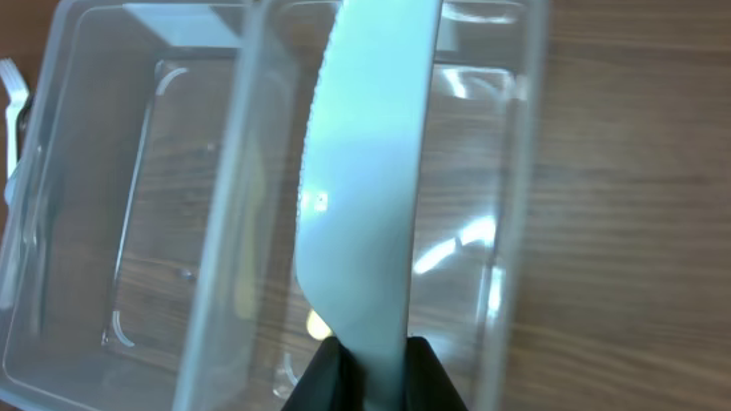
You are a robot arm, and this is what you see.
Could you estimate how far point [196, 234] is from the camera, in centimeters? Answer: 40.3 cm
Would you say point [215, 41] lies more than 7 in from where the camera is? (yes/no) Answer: Yes
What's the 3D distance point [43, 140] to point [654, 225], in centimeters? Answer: 46.8 cm
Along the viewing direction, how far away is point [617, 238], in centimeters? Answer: 30.0 cm
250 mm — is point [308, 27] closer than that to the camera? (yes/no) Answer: No
